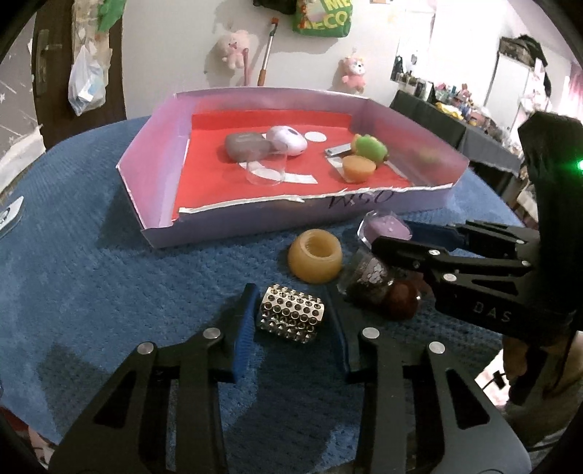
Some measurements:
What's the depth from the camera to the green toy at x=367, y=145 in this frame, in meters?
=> 0.242 meters
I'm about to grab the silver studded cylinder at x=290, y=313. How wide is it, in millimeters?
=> 30 millimeters
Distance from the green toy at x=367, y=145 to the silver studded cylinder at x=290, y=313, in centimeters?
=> 21.9 centimeters
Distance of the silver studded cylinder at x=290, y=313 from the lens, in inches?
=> 4.1 inches
